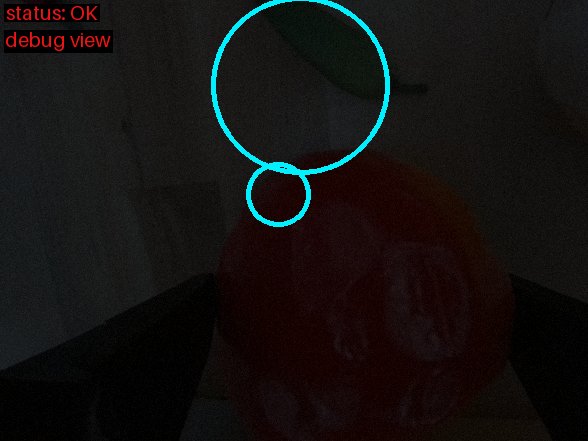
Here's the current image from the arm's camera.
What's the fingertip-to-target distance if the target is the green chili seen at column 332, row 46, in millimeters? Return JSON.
{"answer_mm": 74}
